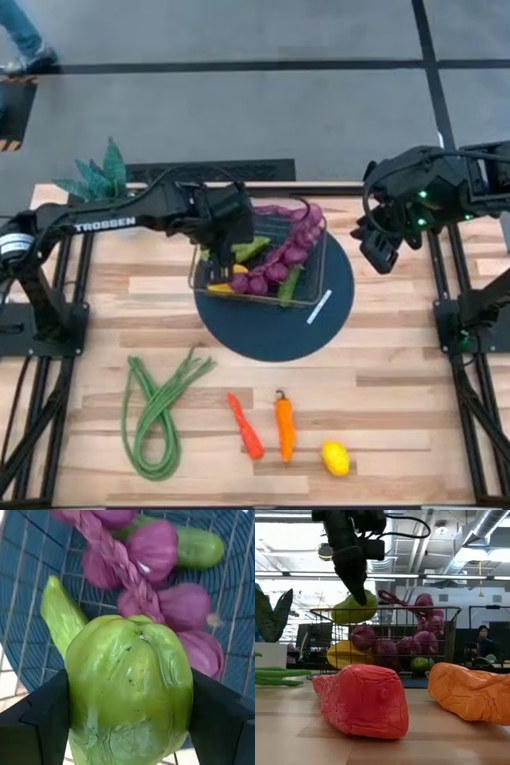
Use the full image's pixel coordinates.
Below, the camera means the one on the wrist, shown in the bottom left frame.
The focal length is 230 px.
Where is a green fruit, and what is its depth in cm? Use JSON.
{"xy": [129, 686], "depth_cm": 8.3}
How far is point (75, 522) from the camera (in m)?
0.192
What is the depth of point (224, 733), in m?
0.067
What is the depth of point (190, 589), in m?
0.195
